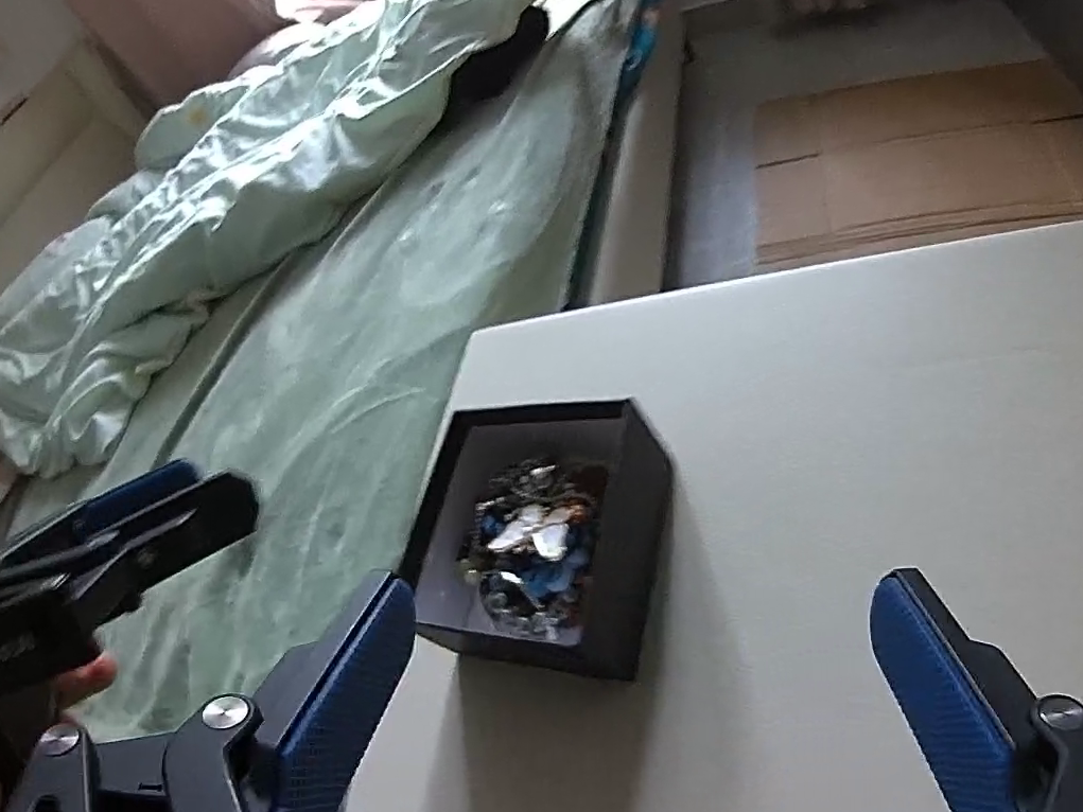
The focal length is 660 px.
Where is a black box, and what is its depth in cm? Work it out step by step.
Position in the image: (579, 431)
Edges: (420, 505), (660, 546)
Apparent size = √((660 - 420)² + (546 - 505)²) = 243 px
Actual size ≈ 11.4 cm
Distance from the camera = focal length · actual size / apparent size = 660 · 11.4 / 243 = 31.0 cm
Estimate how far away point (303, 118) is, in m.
0.97
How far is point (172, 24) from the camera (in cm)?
137.2
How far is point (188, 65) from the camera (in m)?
1.50
